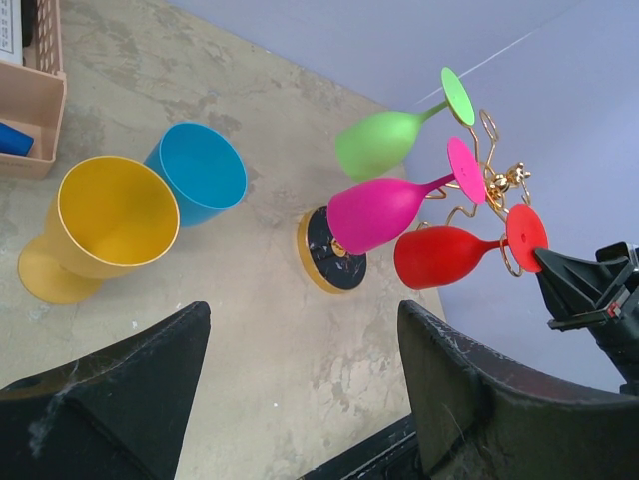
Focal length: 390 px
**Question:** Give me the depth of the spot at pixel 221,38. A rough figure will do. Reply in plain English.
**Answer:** The spot at pixel 221,38 is at a depth of 65 cm.

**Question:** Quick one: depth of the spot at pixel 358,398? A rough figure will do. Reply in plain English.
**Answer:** The camera depth at the spot at pixel 358,398 is 63 cm.

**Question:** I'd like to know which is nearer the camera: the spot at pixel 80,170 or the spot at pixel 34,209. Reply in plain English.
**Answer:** Looking at the spot at pixel 80,170 and the spot at pixel 34,209, the camera sits closer to the spot at pixel 80,170.

